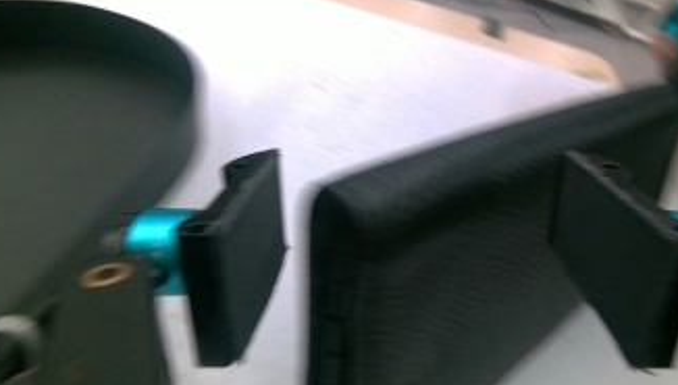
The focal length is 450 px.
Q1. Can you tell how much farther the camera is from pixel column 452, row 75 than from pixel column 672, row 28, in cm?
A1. roughly 15.8cm

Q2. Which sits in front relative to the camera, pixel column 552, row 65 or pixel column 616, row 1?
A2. pixel column 552, row 65

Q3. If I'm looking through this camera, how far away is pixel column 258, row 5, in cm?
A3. roughly 36.3cm

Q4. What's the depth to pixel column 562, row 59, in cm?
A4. roughly 42.6cm

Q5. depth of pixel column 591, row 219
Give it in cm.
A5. roughly 8.8cm

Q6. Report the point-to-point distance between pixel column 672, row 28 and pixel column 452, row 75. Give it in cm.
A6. roughly 16.8cm

